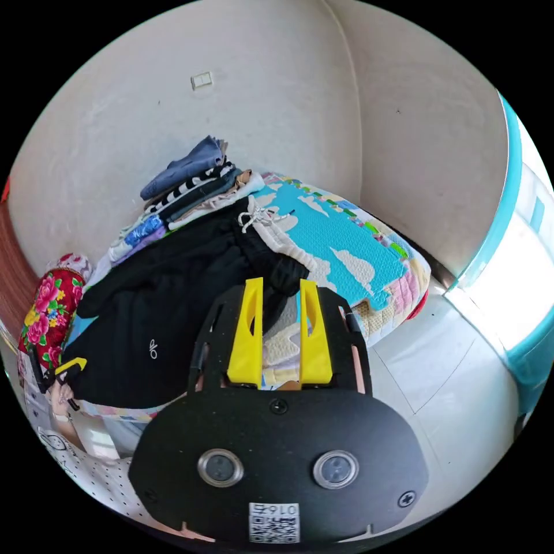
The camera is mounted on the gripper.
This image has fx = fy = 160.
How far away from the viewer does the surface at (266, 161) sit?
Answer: Roughly 43 inches from the viewpoint.
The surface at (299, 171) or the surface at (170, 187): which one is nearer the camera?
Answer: I'd say the surface at (170, 187).
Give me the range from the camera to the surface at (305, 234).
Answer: Approximately 17 inches.
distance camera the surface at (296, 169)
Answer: About 48 inches from the camera.
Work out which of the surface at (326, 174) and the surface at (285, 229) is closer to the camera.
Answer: The surface at (285, 229) is closest.
